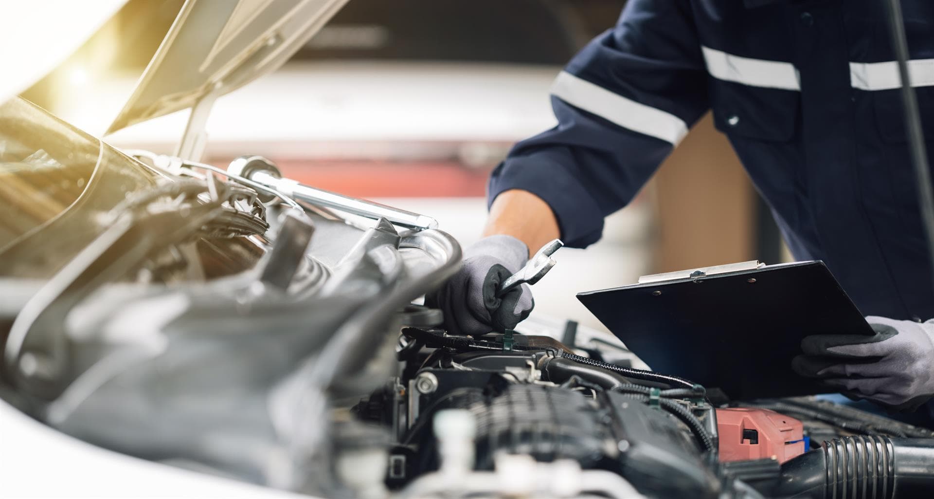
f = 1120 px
* **length (the black clipboard at [731, 325]):** 10.8 in
* **distance between the black hose at [634, 372] and the gray work glove at [482, 287]:** 6.8 in
* **the gray work glove at [482, 287] width (real):** 4.5 in
